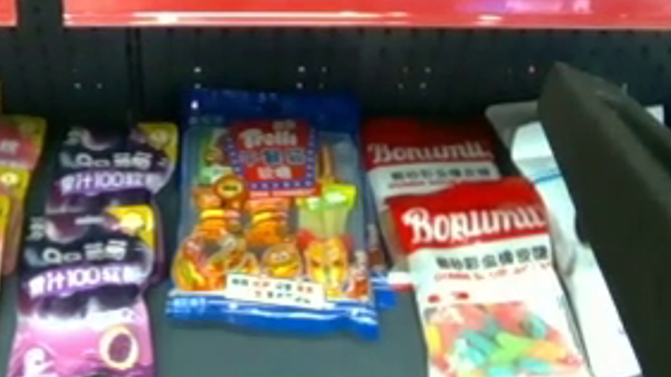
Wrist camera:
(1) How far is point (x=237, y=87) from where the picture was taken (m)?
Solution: 0.727
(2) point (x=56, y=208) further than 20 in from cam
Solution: yes
